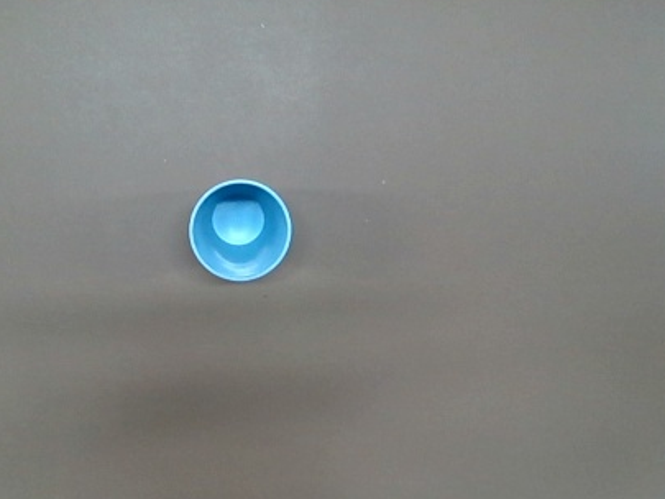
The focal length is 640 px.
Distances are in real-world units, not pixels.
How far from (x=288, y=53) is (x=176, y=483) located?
1.340 ft

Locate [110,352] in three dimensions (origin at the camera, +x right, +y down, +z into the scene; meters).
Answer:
(-0.204, 0.094, 0.563)

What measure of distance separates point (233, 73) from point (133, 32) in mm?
90

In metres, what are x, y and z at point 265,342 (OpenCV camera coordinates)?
(-0.063, 0.087, 0.585)

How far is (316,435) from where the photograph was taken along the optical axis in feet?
1.972

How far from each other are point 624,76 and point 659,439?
1.167ft

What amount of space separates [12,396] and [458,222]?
1.447ft

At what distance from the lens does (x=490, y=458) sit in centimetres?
63.0

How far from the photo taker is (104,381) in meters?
0.565

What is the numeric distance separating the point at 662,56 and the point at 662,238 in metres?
0.164

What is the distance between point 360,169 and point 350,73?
0.084m

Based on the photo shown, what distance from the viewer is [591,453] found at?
64.6 centimetres

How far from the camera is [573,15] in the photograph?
1.936 feet

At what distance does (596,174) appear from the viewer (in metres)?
0.614

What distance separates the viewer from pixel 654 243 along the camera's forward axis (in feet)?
2.061

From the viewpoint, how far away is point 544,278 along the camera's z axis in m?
0.618

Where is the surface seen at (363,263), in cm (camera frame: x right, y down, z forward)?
(2.7, 1.4, 59.1)

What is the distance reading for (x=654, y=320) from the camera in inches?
25.23
